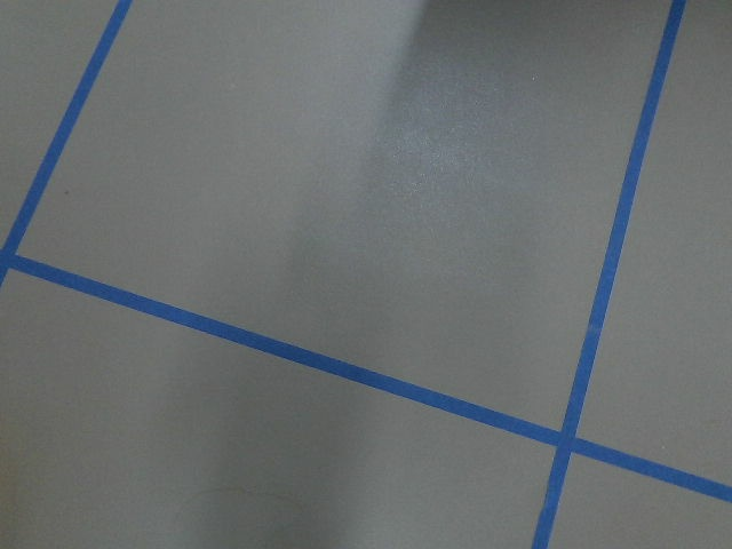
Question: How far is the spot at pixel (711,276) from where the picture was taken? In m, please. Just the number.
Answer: 0.373

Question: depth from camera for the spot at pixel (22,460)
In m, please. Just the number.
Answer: 0.342

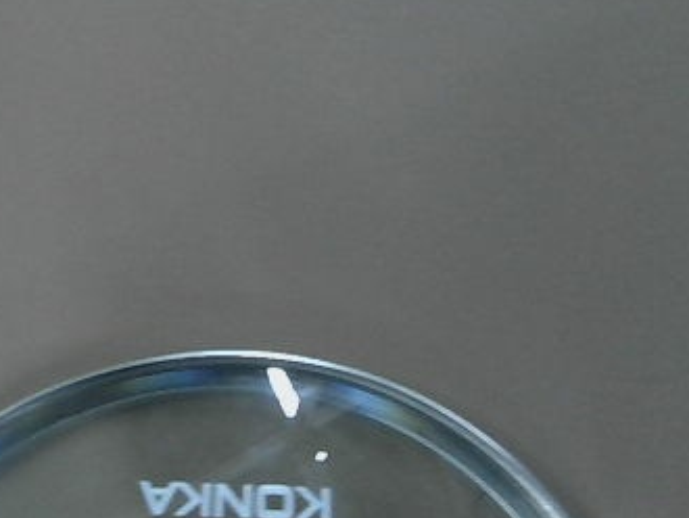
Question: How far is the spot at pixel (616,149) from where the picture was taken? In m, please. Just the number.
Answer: 0.228

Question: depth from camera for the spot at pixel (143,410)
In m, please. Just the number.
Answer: 0.198

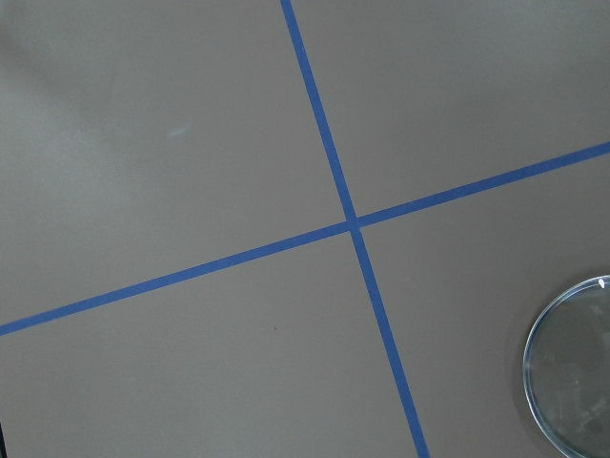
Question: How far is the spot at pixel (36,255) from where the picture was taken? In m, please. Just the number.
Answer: 0.460

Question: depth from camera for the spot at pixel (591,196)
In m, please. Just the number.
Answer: 0.404

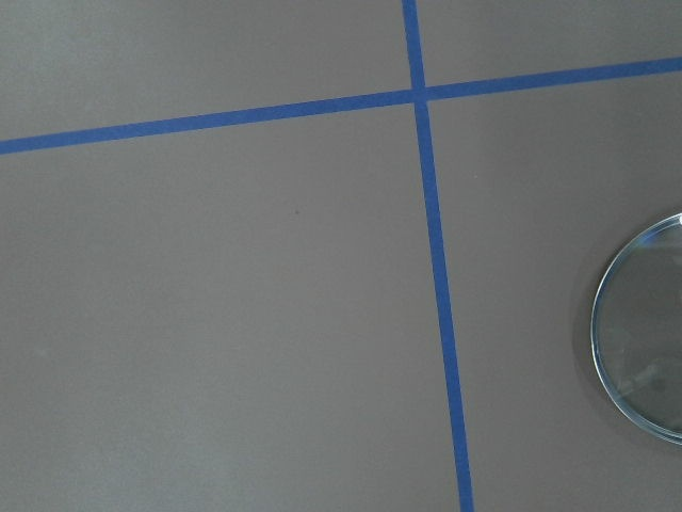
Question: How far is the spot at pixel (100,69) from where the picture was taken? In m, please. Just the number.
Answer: 0.369

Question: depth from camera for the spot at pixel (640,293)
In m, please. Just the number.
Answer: 0.364

